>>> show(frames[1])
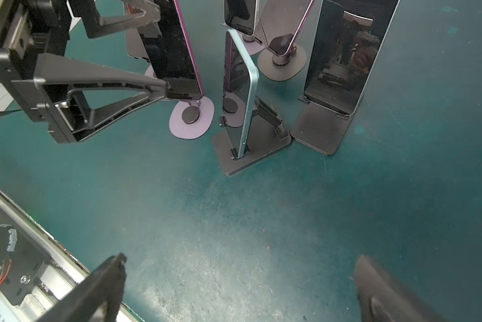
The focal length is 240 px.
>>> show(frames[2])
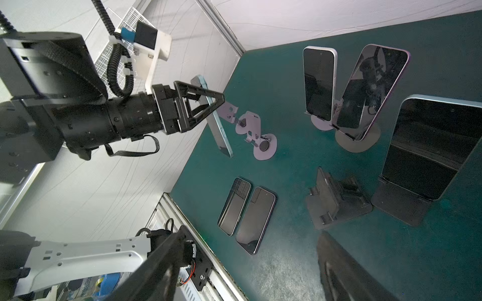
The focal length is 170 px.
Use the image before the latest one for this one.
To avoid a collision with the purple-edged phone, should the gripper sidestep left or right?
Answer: right
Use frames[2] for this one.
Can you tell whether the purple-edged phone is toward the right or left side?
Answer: right
